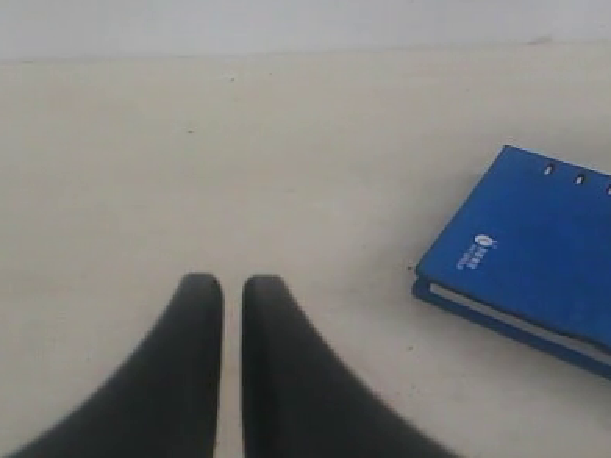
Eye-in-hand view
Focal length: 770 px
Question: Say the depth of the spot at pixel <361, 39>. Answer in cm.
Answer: 70.8

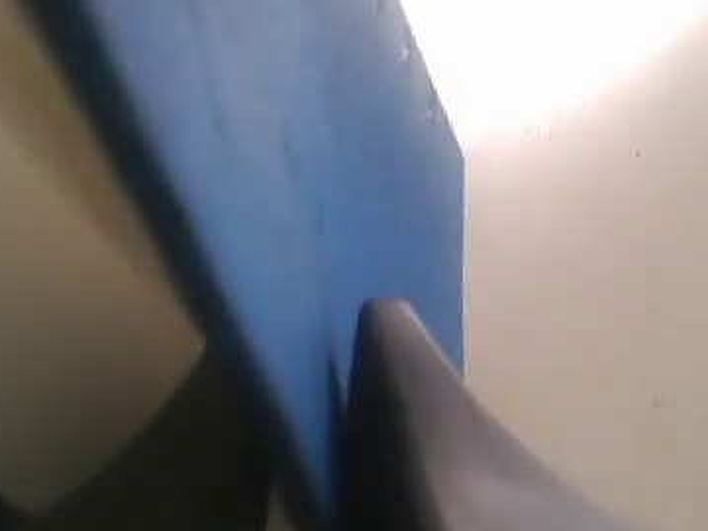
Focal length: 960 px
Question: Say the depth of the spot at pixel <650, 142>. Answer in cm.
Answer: 40.9

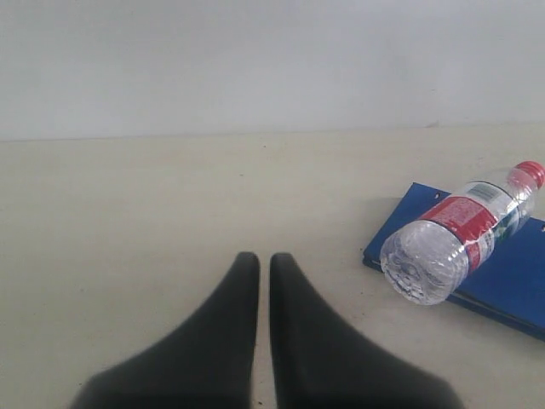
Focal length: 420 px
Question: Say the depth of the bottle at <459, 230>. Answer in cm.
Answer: 30.7

